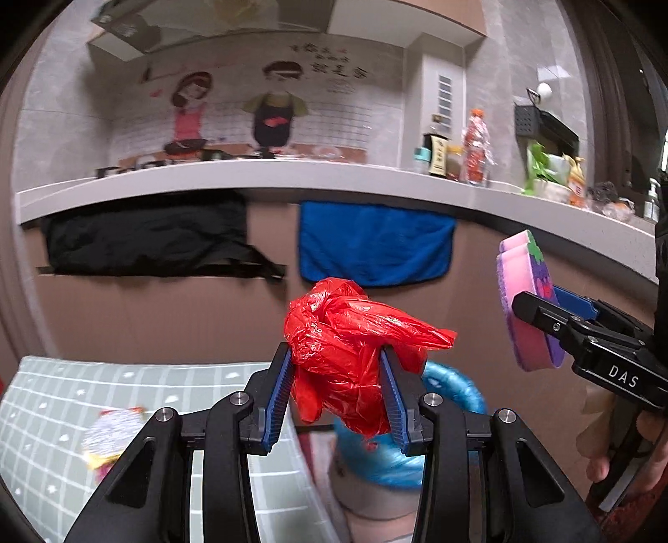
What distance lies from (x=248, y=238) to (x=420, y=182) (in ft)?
1.20

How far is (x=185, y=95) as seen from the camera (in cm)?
74.2

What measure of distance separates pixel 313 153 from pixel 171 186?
2.239 feet

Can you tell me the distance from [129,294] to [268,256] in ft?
1.25

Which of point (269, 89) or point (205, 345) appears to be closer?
point (205, 345)

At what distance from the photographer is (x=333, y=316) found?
12.0cm

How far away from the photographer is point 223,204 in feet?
1.48

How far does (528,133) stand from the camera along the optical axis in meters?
0.50

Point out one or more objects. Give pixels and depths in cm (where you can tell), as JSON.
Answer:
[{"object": "blue bag", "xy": [455, 389], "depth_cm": 39.3}, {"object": "green checked cloth", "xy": [50, 401]}, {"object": "blue towel", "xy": [376, 251], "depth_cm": 52.6}, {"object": "sponge", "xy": [518, 273], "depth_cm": 14.3}, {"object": "small wrapper", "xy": [108, 434]}, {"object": "crumpled red plastic bag", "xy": [355, 334], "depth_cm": 11.1}]

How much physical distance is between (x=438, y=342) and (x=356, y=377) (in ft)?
0.13

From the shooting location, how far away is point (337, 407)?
0.12 meters

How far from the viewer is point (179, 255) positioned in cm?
46.2

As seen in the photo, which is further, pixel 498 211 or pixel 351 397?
pixel 498 211

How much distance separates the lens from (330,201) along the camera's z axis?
0.49m

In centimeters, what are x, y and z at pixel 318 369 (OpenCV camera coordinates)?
(-0.7, 3.8, 10.6)

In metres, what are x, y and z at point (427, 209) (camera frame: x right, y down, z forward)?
(0.203, -0.159, 0.525)

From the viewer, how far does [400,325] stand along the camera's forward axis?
11.2 centimetres

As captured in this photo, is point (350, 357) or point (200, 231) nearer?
point (350, 357)
